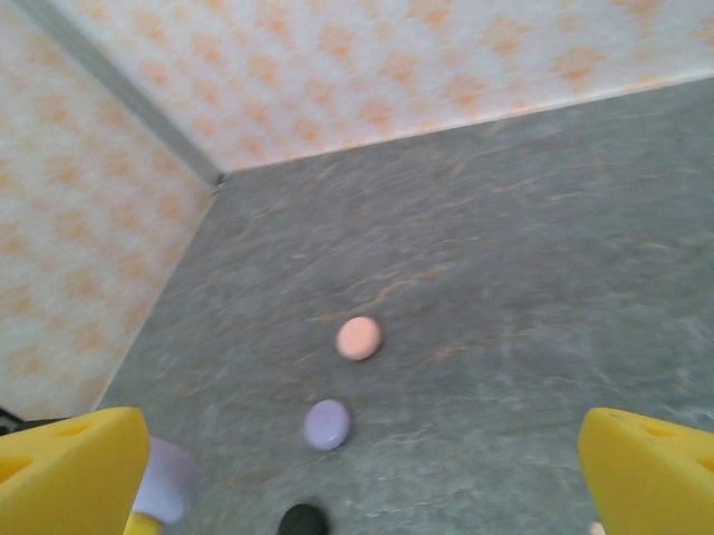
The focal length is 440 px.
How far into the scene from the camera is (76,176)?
735 millimetres

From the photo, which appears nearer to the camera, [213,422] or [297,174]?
[213,422]

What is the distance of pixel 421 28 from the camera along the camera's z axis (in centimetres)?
54.8

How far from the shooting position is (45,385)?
27.16 inches

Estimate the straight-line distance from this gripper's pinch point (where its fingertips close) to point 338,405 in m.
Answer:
0.366

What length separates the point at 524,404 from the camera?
1.223ft

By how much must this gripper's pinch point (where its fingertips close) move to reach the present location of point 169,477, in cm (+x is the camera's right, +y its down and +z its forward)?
(-6.9, 4.2, 6.2)

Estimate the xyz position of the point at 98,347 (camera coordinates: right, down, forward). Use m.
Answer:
(-0.461, 0.146, 0.759)

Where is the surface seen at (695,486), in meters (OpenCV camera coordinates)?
(0.048, 0.032, 0.062)

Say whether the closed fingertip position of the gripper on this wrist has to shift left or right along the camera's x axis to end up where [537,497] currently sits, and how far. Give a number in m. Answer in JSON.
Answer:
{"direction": "right", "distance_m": 0.134}

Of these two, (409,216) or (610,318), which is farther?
(409,216)

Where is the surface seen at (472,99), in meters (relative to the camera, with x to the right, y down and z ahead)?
(0.156, -0.231, 0.610)

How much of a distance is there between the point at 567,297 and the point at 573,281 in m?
0.018

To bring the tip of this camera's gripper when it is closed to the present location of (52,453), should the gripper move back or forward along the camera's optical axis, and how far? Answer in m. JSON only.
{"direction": "back", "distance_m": 0.023}

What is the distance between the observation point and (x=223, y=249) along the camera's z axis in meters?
0.746

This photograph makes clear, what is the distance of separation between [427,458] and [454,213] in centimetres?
28.3

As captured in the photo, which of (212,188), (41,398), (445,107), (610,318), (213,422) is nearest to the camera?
(610,318)

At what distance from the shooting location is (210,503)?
47.2 centimetres

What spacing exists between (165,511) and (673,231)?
1.456ft

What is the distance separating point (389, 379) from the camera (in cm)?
45.1

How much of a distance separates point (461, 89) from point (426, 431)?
0.452 metres

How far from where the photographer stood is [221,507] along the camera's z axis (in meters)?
0.462

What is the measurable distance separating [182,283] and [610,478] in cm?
75.5

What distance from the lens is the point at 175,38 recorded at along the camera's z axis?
2.244ft

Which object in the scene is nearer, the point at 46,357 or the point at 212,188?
the point at 46,357

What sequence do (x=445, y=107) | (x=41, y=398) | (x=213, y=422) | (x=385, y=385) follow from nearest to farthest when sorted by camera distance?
(x=385, y=385) → (x=213, y=422) → (x=445, y=107) → (x=41, y=398)

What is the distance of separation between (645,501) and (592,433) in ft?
0.054
